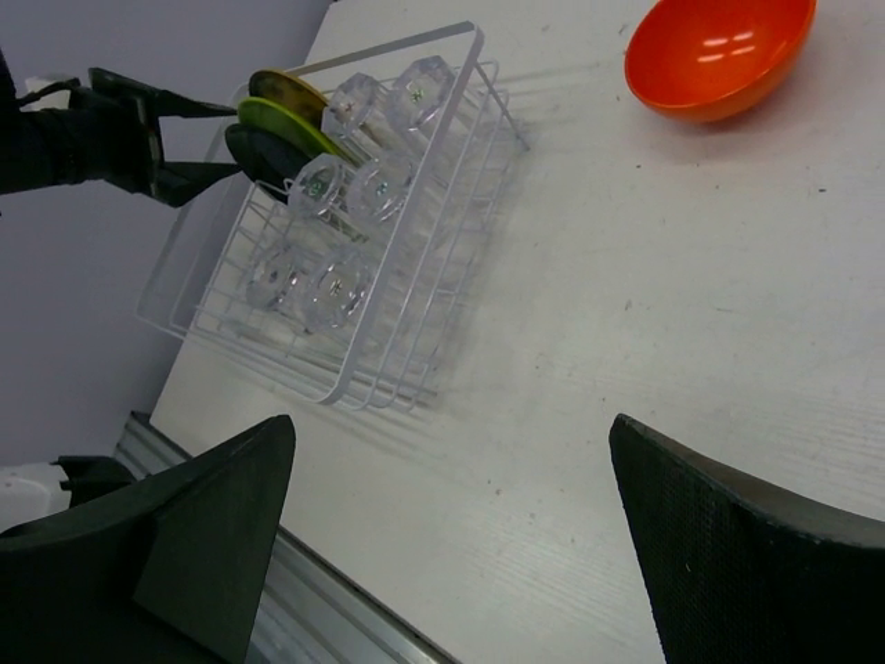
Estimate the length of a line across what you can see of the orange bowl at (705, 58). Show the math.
True span ≈ 10.6 cm
Edge pixels: (625, 60), (794, 60)
Apparent span = 794 - 625 = 169 px
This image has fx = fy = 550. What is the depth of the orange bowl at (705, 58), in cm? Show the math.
Depth = focal length * true span / apparent span = 550 * 10.6 / 169 = 34.5 cm
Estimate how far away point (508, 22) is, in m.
0.563
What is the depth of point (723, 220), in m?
0.356
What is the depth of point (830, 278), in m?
0.307
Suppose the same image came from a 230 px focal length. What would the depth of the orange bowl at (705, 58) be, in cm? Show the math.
Depth = focal length * true span / apparent span = 230 * 10.6 / 169 = 14.4 cm
